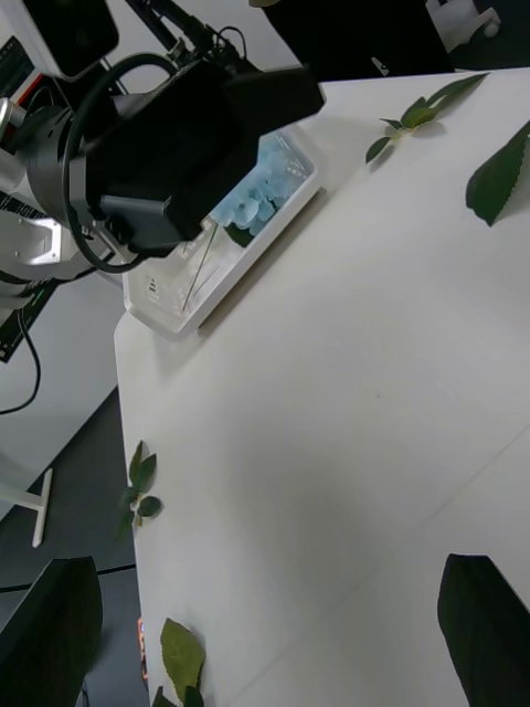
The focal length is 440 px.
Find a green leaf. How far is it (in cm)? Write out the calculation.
Location: (182, 656)
Edge pixels: (165, 619), (197, 686)
Span in the image = √((197 − 165)² + (686 − 619)²) = 74 px
Real span ≈ 6.6 cm
Depth = focal length × real span / span in the image = 440 × 6.6 / 74 = 39.2 cm
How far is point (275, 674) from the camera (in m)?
0.33
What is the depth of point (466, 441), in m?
0.32
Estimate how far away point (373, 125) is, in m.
0.64
